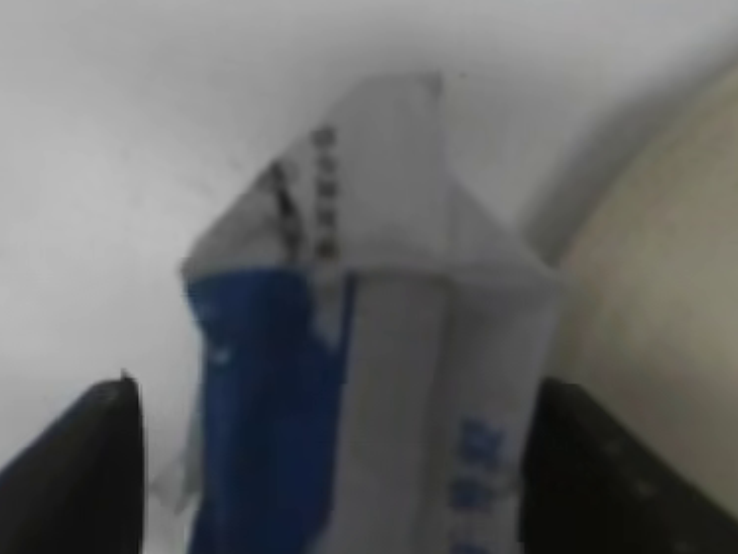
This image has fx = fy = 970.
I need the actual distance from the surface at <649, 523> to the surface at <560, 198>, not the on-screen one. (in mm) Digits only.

110

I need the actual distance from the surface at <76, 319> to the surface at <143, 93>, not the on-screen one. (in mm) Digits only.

45

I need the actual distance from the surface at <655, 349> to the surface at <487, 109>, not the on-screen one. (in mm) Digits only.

55

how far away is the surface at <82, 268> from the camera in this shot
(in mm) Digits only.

183

